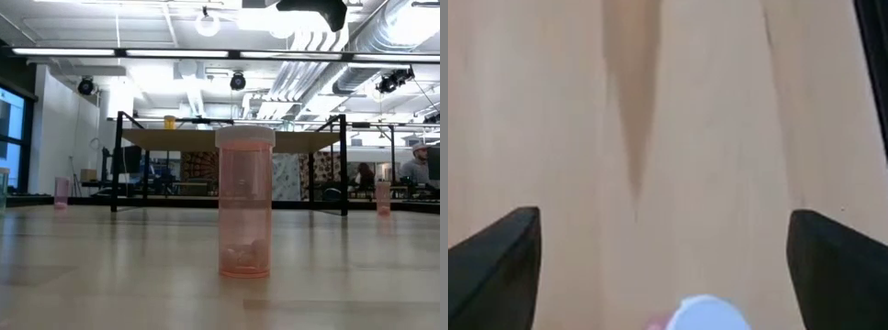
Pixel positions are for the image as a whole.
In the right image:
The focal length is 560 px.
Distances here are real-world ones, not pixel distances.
Q: How distant is the spot at pixel (650, 111) from the spot at pixel (507, 310)?
A: 18.9 cm.
Q: Is the spot at pixel (873, 208) less than 10 cm from the camera?
A: Nope.
Q: Camera-to-spot at pixel (507, 310) range?
A: 8.1 cm.
Q: How far back from the lens is the spot at pixel (607, 189)?
A: 24.9 cm.
Q: What's the z-distance of the spot at pixel (835, 310) from the camera?
A: 9.2 cm.
Q: What's the distance to the spot at pixel (876, 220) from the camera position?
A: 27.2 cm.
